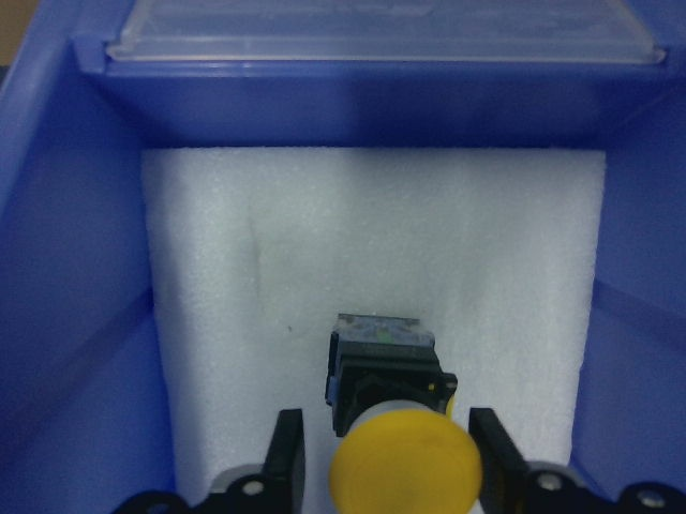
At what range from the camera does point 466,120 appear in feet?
0.55

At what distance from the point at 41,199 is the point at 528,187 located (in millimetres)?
159

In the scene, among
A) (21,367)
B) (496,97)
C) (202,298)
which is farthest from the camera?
(202,298)

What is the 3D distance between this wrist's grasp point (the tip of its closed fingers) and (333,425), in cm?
1.7

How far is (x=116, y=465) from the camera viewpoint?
0.16 metres

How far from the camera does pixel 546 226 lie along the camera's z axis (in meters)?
0.19

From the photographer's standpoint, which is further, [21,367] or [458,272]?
[458,272]

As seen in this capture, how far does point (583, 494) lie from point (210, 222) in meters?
0.14

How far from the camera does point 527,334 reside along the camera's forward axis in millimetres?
201

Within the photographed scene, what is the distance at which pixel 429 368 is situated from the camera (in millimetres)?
158

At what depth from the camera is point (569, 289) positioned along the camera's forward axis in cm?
19.8

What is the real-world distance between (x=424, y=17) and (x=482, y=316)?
0.365 feet

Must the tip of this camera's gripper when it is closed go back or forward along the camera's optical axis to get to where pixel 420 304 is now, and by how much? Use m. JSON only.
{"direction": "forward", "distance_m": 0.035}

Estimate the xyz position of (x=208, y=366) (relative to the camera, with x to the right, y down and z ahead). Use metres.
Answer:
(-0.054, 0.042, 0.194)

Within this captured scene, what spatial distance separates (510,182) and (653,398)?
8.9 centimetres

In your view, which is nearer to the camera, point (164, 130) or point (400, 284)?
point (164, 130)

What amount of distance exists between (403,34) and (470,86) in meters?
0.03

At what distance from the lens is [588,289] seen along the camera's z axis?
0.20 m

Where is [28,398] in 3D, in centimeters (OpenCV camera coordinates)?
(-7.3, 3.2, 11.4)

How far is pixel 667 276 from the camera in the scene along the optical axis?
6.29 inches

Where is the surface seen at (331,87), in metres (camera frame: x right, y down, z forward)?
(-0.004, -0.051, 0.147)

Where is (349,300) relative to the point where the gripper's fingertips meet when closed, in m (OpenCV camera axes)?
(-0.011, -0.041, 0.032)

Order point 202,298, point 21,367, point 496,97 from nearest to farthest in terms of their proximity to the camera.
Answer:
1. point 21,367
2. point 496,97
3. point 202,298

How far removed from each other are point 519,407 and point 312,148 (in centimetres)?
13.6

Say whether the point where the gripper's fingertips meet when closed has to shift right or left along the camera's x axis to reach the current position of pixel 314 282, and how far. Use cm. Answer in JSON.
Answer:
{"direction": "left", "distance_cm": 2.4}

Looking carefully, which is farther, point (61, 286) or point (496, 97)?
point (496, 97)

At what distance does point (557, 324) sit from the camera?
0.658 feet
